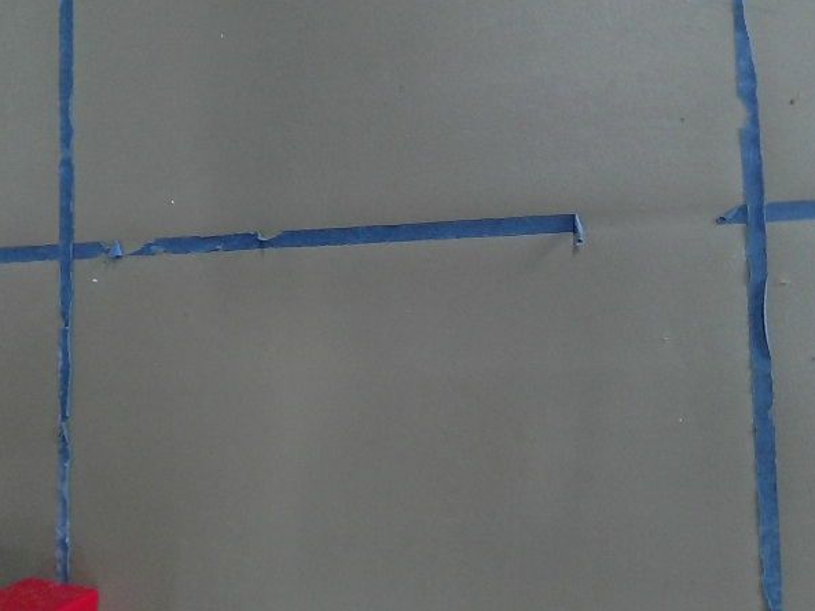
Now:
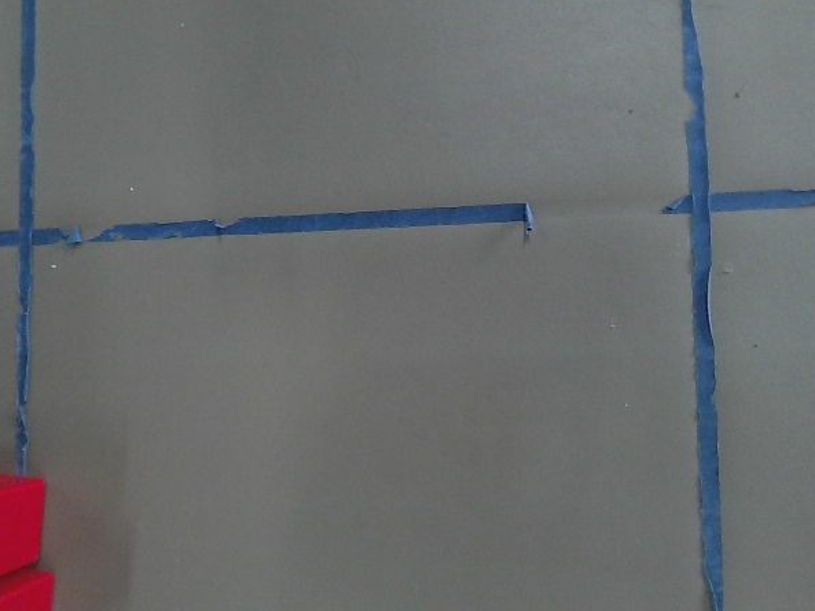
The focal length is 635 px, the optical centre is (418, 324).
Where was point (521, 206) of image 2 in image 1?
[570, 217]
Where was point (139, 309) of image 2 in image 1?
[181, 323]
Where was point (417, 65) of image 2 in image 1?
[461, 74]
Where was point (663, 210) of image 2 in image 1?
[716, 220]
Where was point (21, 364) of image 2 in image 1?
[62, 379]
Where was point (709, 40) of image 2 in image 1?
[763, 46]
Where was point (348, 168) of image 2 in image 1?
[392, 179]
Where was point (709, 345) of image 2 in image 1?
[766, 358]
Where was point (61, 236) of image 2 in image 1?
[101, 250]
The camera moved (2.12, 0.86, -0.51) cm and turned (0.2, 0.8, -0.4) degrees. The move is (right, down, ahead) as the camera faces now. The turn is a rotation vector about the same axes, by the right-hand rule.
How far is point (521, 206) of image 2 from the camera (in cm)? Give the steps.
Same point in image 1: (570, 217)
Lens distortion: small
With the camera's turn undone = (570, 217) rotated by (-0.2, -0.8, 0.4) degrees = (561, 221)
Shift in x = 561 − 521 = 40 px
Pixels from centre = 561 − 418 = 143 px
Depth = (focal length × move right − pixels from centre × move ahead) / shift = (635 × 2.12 − 143 × (-0.51)) / 40 = (1346.2 − (-72.93)) / 40 = 1419.13 / 40 = 35.5 cm
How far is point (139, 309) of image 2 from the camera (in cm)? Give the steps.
Same point in image 1: (181, 323)
Lens distortion: small
With the camera's turn undone = (181, 323) rotated by (-0.2, -0.8, 0.4) degrees = (171, 324)
Shift in x = 171 − 139 = 32 px
Pixels from centre = 171 − 418 = -247 px
Depth = (focal length × move right − pixels from centre × move ahead) / shift = (635 × 2.12 − (-247) × (-0.51)) / 32 = (1346.2 − 125.97) / 32 = 1220.23 / 32 = 38.1 cm
